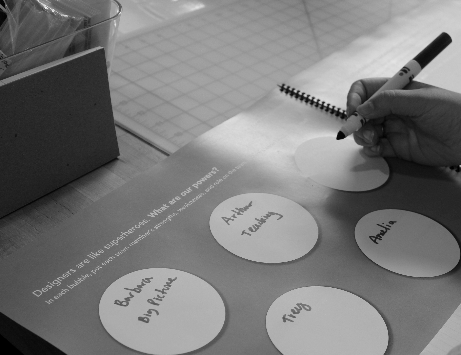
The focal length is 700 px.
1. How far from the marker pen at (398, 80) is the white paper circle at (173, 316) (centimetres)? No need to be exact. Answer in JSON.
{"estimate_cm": 28}
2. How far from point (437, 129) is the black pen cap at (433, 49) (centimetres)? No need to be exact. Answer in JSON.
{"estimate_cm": 8}
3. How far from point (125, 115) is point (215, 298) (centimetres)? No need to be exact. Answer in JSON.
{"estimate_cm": 22}
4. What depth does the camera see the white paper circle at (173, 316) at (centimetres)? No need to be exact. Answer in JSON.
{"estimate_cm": 44}
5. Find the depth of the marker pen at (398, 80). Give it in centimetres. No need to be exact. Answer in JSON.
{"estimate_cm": 58}
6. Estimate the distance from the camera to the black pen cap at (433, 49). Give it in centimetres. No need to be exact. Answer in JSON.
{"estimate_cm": 60}
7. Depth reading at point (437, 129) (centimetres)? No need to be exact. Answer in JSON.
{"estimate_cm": 56}
